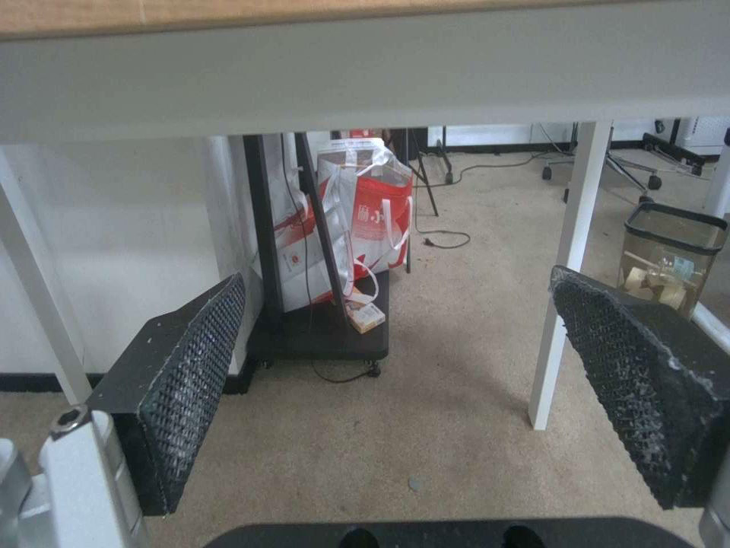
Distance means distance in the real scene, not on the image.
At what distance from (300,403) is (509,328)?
28.10 inches

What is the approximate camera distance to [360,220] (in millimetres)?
1194

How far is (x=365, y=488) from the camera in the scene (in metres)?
0.86

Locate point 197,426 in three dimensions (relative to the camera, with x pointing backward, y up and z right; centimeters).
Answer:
(-8.8, -2.7, -4.0)

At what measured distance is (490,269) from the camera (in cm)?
152.0

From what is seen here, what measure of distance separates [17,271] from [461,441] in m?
1.11

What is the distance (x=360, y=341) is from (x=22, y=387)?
101.7 cm

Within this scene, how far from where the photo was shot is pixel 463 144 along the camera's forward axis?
2747 mm

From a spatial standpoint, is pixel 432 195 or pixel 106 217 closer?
pixel 106 217

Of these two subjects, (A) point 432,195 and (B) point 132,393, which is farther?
(A) point 432,195

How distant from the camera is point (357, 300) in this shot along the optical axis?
1.18 meters

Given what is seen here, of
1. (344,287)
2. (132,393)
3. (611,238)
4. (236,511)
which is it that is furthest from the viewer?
(611,238)

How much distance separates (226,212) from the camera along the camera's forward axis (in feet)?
3.12

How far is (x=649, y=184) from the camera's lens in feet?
6.95

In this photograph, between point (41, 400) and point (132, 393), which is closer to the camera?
point (132, 393)

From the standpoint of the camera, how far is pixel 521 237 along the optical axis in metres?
1.72

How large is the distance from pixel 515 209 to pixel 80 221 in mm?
1831

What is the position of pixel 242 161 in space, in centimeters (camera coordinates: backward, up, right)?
(-103.3, 24.3, -34.2)

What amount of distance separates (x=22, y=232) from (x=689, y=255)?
1749mm

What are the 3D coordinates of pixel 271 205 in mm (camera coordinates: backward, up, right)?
(-1030, 151, -260)

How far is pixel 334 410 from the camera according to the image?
1.01 meters

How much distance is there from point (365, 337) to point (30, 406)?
97.9 cm

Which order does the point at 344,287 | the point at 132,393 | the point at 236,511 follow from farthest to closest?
the point at 344,287 > the point at 236,511 > the point at 132,393
